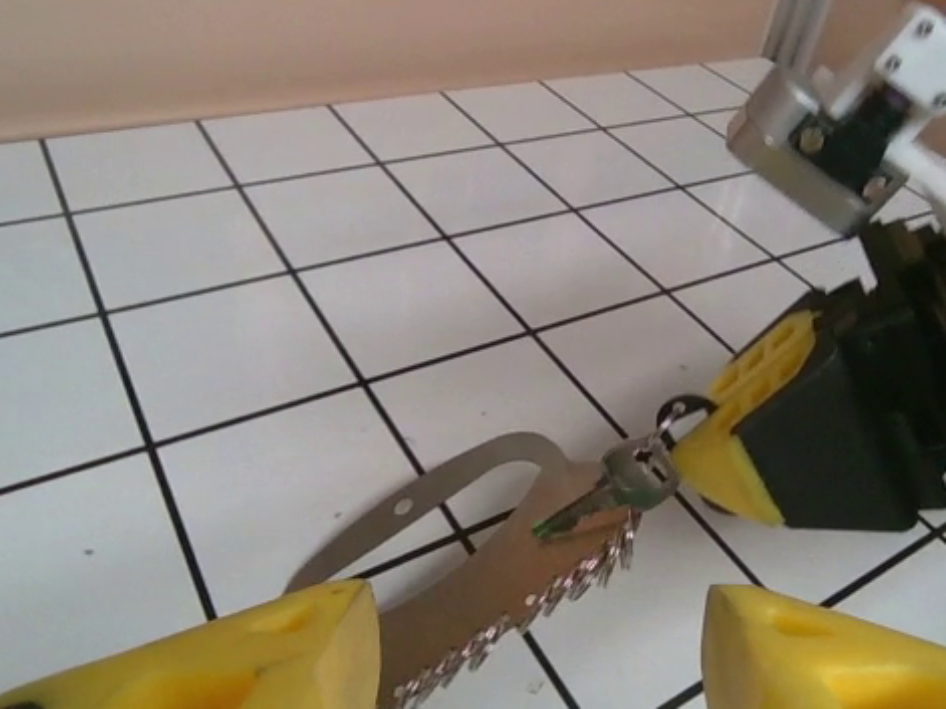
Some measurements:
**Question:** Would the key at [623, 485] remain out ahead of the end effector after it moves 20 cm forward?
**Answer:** No

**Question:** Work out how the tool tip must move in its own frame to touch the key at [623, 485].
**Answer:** Right by 2.8 cm, down by 8.4 cm, forward by 13.7 cm

